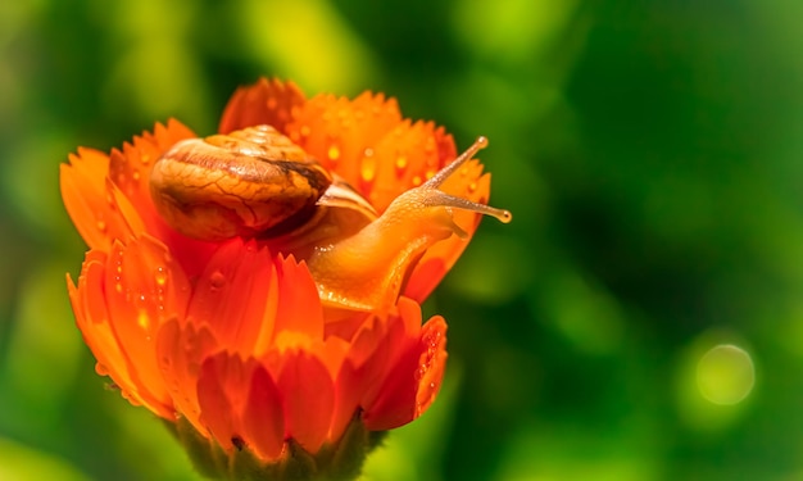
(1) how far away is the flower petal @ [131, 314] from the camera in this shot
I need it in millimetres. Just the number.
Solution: 112
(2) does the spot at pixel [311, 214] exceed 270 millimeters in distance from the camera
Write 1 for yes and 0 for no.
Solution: 0
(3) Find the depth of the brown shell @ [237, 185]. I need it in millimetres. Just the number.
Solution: 116
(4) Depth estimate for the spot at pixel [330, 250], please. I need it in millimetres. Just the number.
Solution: 125
